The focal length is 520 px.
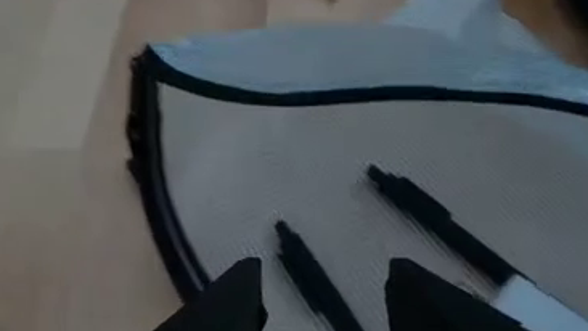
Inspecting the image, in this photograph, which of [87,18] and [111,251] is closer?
[111,251]

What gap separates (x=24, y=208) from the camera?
23.6cm

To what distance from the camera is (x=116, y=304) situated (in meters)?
0.21

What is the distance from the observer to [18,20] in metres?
0.31

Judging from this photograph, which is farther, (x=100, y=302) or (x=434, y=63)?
(x=434, y=63)

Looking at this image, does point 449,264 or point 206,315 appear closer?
point 206,315

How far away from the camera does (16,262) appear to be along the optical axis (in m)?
0.22

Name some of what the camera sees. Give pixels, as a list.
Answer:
- white mesh pouch [299,158]

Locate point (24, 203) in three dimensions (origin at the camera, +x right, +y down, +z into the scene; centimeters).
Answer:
(-12.6, 1.8, 23.7)

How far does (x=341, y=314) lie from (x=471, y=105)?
0.451 ft

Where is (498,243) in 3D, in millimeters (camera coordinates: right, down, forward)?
(92, 35, 238)

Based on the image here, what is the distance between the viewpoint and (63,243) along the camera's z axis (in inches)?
8.93

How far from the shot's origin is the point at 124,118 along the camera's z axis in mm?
269

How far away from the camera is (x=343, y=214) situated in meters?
0.24

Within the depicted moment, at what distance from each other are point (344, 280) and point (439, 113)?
11.0 centimetres

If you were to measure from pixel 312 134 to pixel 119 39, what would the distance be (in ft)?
0.42

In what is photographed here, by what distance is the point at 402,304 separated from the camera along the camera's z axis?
0.09 meters

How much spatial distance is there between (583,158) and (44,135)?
27.3 cm
